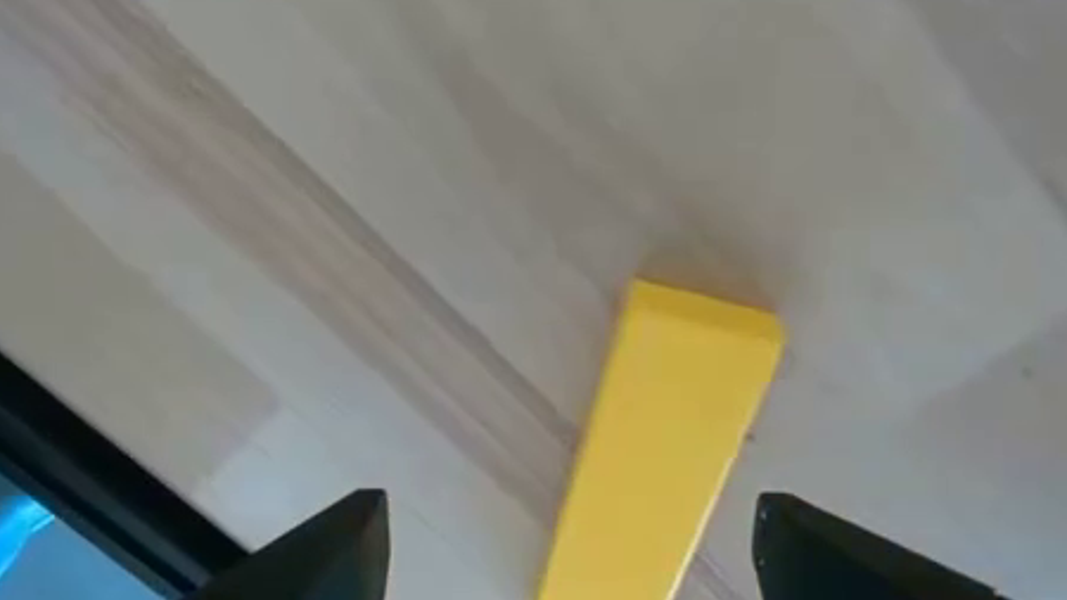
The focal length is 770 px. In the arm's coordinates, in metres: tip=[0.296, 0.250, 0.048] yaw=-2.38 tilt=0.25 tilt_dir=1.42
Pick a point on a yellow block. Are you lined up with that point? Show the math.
Yellow block: pixel (660, 477)
Going straight down, the gripper lands at: (604, 385)
Gap right in the image ≈ 0.012 m
Gap up in the image ≈ -0.018 m
Image right, in the arm's axes = (cos(yaw), sin(yaw)) = (cos(-2.38), sin(-2.38)) = (-0.724, -0.690)
Image up, in the arm's axes = (-sin(yaw), cos(yaw)) = (0.690, -0.724)
Move = gap right × image right + gap up × image up = 0.012 × (-0.724, -0.690) + (-0.018) × (0.690, -0.724) = (-0.021, 0.005) m
Goal = tip + move = (0.296, 0.250) + (-0.021, 0.005) = (0.275, 0.255) m
Distance to move = √((-0.021)² + 0.005²) = 0.022 m
Lined up (within 0.02 m)? 0.022 ≥ 0.02, so no
